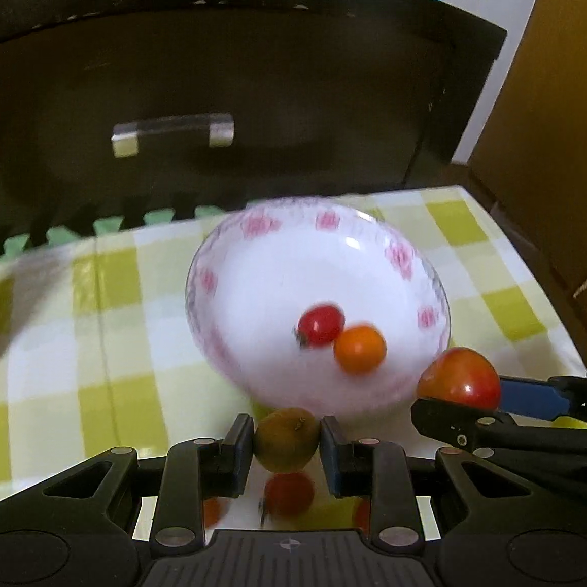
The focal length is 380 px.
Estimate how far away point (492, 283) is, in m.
0.323
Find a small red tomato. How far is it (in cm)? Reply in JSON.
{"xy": [460, 375], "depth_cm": 16.3}
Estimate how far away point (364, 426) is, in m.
0.242
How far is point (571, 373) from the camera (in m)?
0.286
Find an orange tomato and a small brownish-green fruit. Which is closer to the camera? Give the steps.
Orange tomato: pixel (359, 348), depth: about 23.3 cm
Small brownish-green fruit: pixel (285, 437), depth: about 13.8 cm
Compare the depths: 13.8 < 23.3
Closer: small brownish-green fruit
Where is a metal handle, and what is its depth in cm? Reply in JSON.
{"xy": [218, 124], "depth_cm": 24.3}
